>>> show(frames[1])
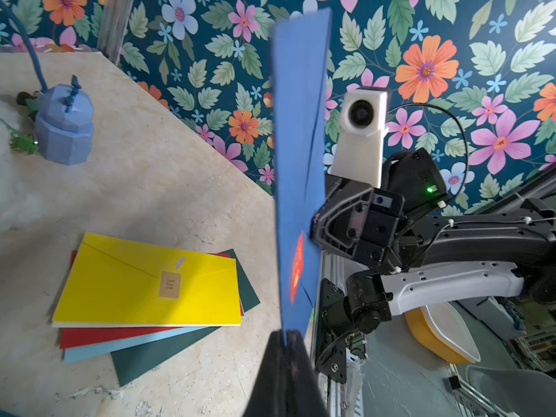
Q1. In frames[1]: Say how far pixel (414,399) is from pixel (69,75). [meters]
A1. 0.975

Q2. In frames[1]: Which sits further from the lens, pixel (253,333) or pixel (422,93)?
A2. pixel (422,93)

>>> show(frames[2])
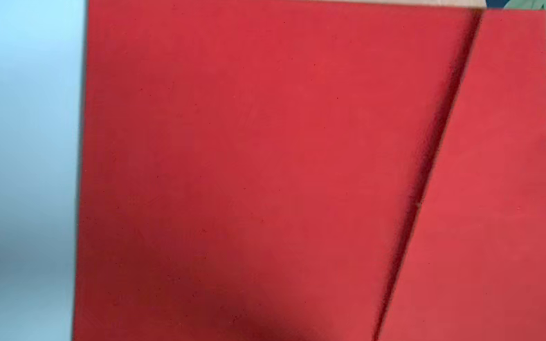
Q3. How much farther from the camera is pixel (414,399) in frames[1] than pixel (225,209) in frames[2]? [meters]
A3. 0.408

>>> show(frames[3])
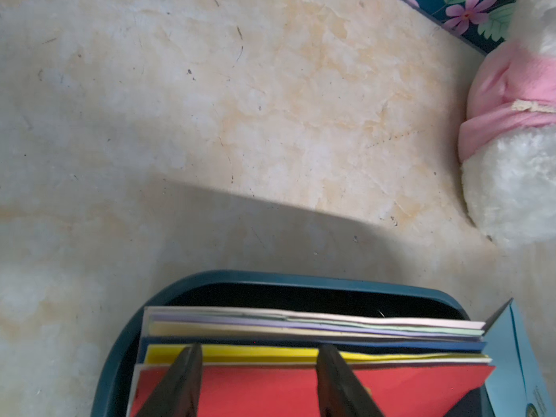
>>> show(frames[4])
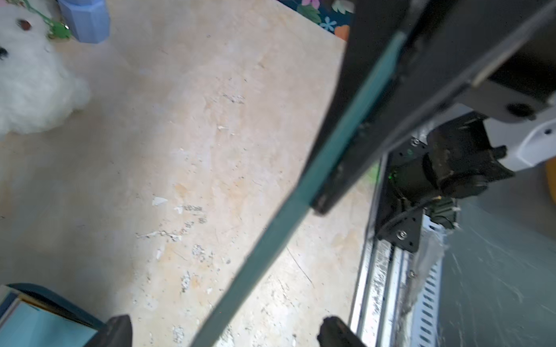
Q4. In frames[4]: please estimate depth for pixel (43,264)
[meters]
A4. 0.253

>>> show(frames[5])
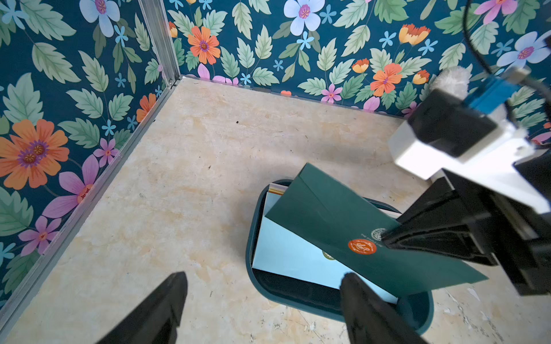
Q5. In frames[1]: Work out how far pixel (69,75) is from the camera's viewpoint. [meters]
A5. 0.487

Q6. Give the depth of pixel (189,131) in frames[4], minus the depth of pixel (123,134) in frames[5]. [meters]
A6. -0.065

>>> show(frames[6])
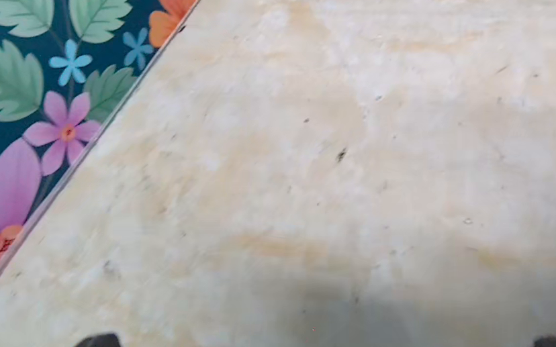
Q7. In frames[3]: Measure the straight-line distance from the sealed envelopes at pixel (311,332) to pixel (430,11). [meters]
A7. 0.432

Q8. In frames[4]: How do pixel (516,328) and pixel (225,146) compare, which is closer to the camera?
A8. pixel (225,146)

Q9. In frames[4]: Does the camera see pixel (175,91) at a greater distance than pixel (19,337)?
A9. yes

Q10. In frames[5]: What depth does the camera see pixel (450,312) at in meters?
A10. 0.297

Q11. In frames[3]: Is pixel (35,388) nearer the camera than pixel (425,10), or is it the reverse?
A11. pixel (35,388)

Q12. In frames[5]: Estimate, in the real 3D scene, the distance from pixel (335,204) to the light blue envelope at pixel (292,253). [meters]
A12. 0.106

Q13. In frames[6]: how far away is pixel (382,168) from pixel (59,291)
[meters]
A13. 0.176

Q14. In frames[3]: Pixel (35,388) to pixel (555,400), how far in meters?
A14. 0.539

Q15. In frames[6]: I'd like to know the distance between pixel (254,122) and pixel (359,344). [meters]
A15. 0.139

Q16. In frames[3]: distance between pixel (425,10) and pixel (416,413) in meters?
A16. 0.436

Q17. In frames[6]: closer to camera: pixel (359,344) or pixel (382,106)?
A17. pixel (359,344)

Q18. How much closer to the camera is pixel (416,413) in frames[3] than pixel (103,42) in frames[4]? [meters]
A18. 0.200

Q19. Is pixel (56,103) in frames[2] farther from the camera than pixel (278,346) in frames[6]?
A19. no

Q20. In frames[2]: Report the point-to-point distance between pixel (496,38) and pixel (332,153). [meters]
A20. 0.042

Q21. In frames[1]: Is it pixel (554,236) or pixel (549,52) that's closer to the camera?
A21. pixel (554,236)

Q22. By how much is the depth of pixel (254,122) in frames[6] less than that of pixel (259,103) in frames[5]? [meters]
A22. 0.262

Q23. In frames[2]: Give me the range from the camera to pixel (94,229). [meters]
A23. 0.095

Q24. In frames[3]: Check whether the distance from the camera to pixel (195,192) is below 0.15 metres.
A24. no

